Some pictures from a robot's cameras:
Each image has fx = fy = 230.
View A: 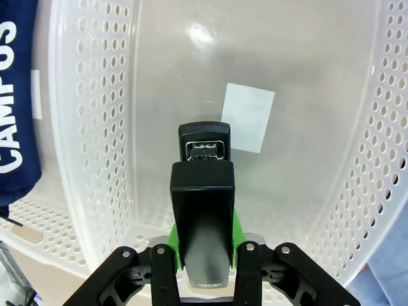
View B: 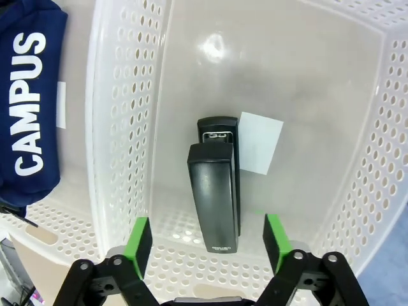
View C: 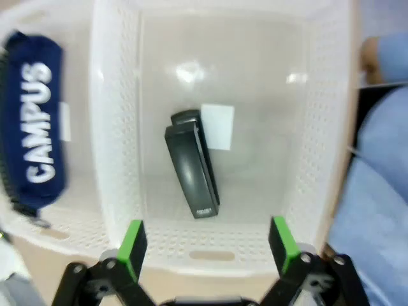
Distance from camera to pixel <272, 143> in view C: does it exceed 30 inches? No.
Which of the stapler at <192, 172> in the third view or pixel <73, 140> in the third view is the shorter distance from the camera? The stapler at <192, 172> in the third view.
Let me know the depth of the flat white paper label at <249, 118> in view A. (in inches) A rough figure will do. Roughly 7 inches.
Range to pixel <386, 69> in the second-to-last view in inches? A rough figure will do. Roughly 5 inches.
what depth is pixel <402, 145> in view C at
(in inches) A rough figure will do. Roughly 8 inches.
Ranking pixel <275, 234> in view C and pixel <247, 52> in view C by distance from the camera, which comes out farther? Pixel <247, 52> in view C.
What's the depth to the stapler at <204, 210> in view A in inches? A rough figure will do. Roughly 4 inches.
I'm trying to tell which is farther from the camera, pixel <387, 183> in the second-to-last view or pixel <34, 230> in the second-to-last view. Pixel <34, 230> in the second-to-last view.
